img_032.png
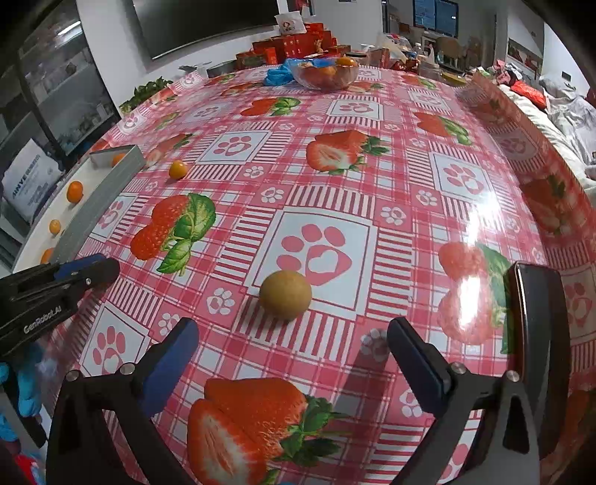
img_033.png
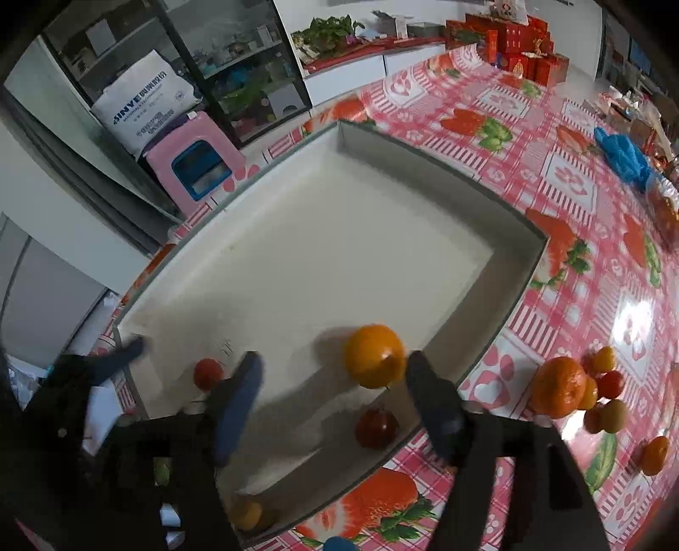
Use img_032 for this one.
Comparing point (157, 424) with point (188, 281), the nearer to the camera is point (157, 424).
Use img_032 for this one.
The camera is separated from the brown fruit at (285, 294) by 0.11 m.
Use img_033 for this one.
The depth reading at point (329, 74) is 1.07 m.
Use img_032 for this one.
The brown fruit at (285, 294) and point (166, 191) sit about 0.19 m from each other.
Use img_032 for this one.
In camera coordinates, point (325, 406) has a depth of 0.10 m.
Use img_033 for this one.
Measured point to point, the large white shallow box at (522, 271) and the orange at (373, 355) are 0.12 m apart.
